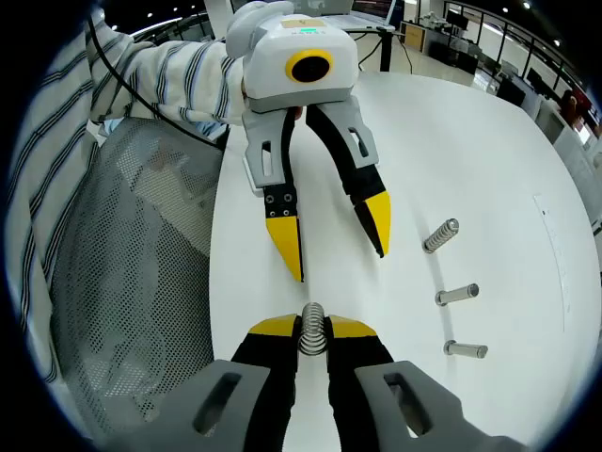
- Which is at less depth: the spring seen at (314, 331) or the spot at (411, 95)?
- The spring seen at (314, 331).
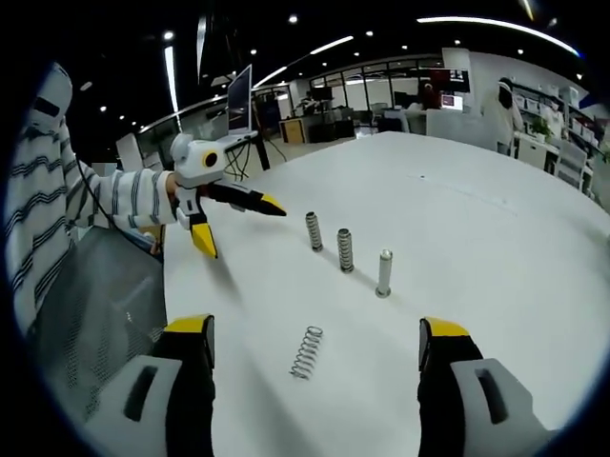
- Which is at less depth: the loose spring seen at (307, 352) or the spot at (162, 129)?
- The loose spring seen at (307, 352).
